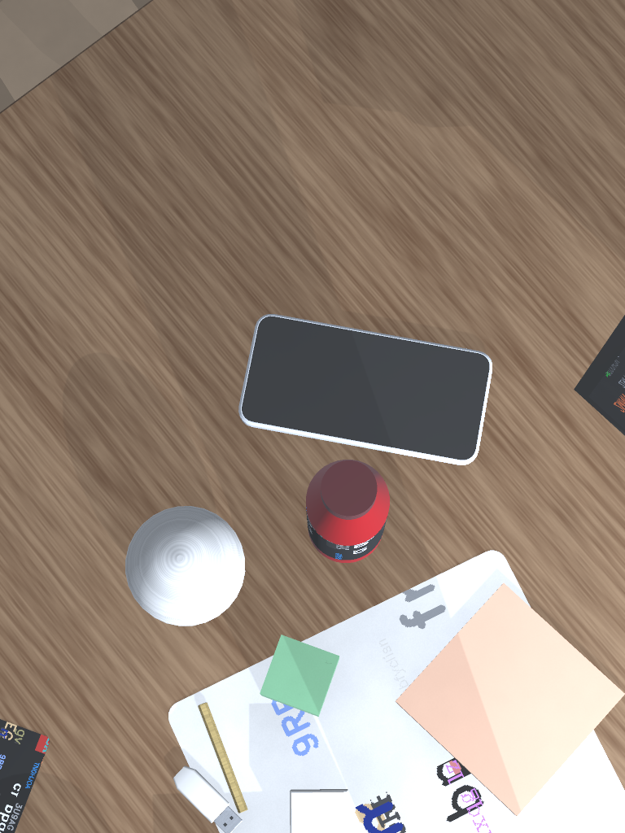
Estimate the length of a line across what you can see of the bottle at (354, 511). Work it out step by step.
Physical size ≈ 4.5 cm
Edges: (306, 511), (388, 511)
Size in the image = 388 − 306 = 82 px
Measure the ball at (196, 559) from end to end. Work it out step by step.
Physical size ≈ 6.9 cm
Edges: (131, 592), (238, 539)
Size in the image = √((238 − 131)² + (592 − 539)²) = 119 px
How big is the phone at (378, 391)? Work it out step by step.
Physical size ≈ 15.0 cm
Edges: (246, 367), (484, 410)
Size in the image = √((484 − 246)² + (410 − 367)²) = 242 px
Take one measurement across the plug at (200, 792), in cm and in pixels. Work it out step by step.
Physical size ≈ 4.6 cm
Edges: (179, 771), (234, 827)
Size in the image = √((234 − 179)² + (827 − 771)²) = 78 px
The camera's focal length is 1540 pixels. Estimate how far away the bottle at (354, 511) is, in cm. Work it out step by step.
Distance = focal length × physical size ÷ size in the image = 1540 × 4.5 ÷ 82 = 84.5 cm
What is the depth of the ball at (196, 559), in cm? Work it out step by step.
Distance = focal length × physical size ÷ size in the image = 1540 × 6.9 ÷ 119 = 89.3 cm
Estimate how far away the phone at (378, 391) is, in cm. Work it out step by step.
Distance = focal length × physical size ÷ size in the image = 1540 × 15.0 ÷ 242 = 95.5 cm
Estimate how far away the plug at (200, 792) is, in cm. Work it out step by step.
Distance = focal length × physical size ÷ size in the image = 1540 × 4.6 ÷ 78 = 90.8 cm
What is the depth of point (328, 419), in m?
0.956
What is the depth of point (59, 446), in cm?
96.2
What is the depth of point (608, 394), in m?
0.818
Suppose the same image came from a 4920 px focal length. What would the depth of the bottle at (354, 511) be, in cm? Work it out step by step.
Distance = focal length × physical size ÷ size in the image = 4920 × 4.5 ÷ 82 = 270.0 cm
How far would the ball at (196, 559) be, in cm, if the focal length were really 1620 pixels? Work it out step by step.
Distance = focal length × physical size ÷ size in the image = 1620 × 6.9 ÷ 119 = 93.9 cm
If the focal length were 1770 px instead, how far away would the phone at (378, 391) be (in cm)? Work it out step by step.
Distance = focal length × physical size ÷ size in the image = 1770 × 15.0 ÷ 242 = 109.7 cm
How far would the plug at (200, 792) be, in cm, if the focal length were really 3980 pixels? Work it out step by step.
Distance = focal length × physical size ÷ size in the image = 3980 × 4.6 ÷ 78 = 234.7 cm
